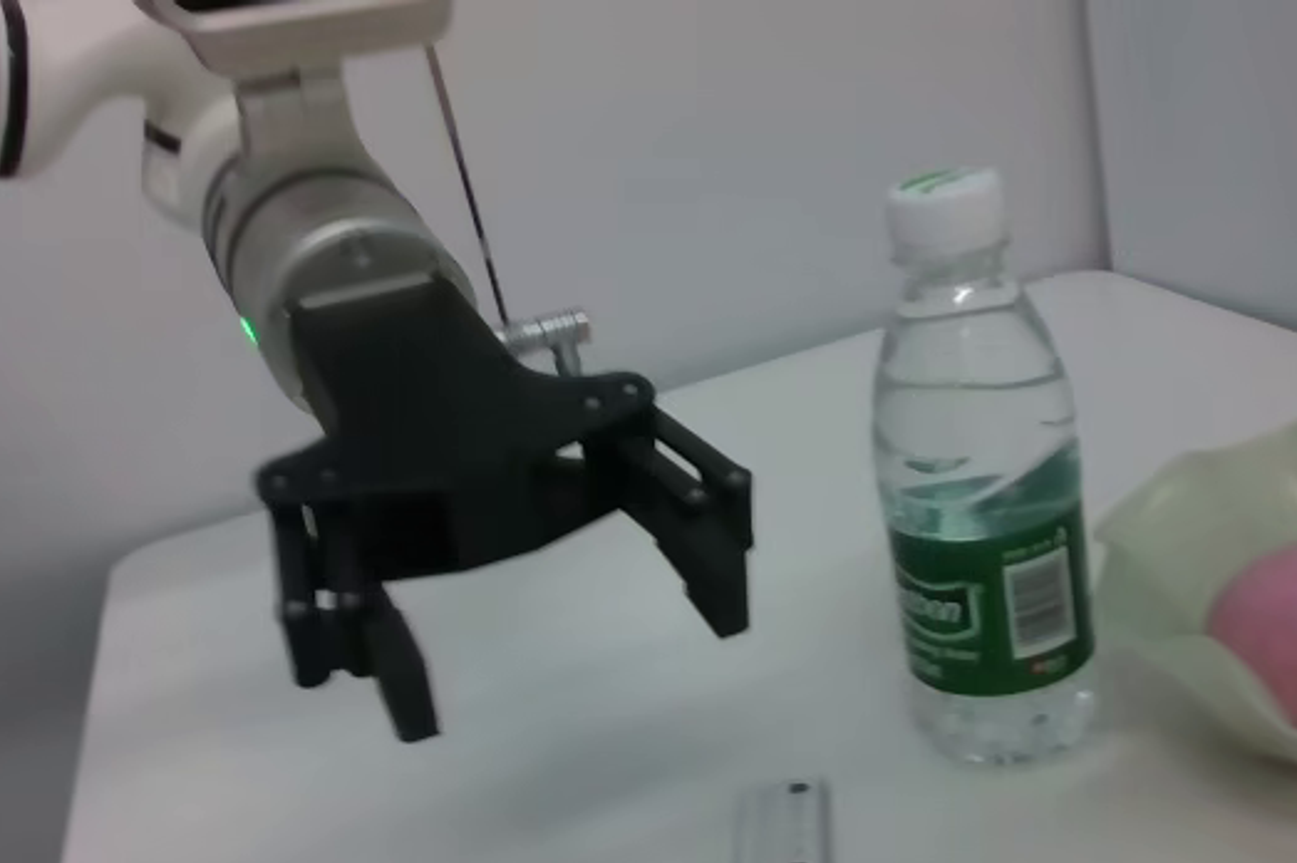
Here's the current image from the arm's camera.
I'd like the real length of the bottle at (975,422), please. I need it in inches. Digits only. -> 7.0
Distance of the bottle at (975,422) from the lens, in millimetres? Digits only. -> 423
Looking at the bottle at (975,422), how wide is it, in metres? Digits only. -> 0.057
